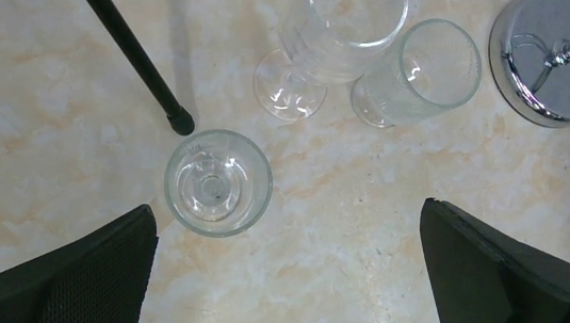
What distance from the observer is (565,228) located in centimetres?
46.5

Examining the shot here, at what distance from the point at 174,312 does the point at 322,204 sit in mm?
156

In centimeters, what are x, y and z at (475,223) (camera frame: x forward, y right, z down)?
(11.8, 4.9, 1.6)

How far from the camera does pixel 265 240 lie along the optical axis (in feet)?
1.324

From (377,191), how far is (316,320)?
12.8 centimetres

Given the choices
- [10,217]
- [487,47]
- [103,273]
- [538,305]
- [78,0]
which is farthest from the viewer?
[487,47]

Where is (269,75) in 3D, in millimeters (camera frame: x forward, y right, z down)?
(421, -14, -79)

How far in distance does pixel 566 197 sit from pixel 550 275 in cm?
45.6

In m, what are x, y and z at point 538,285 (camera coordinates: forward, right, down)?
(0.081, 0.045, 0.022)

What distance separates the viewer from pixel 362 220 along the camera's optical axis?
42.3cm

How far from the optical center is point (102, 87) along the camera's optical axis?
39.1 centimetres

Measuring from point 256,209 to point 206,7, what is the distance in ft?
0.615

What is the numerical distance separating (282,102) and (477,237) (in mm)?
324

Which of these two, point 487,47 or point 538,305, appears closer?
point 538,305

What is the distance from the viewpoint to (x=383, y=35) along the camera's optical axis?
258 mm

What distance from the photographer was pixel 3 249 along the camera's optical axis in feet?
1.188

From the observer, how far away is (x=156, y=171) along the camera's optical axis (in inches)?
15.43

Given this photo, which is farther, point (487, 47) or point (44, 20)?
point (487, 47)

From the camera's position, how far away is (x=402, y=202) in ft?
1.421

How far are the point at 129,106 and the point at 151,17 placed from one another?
0.082 meters

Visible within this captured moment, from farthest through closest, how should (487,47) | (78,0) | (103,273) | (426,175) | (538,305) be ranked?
(487,47), (426,175), (78,0), (103,273), (538,305)

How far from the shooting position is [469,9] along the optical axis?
0.473 metres

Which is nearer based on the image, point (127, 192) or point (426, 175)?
point (127, 192)
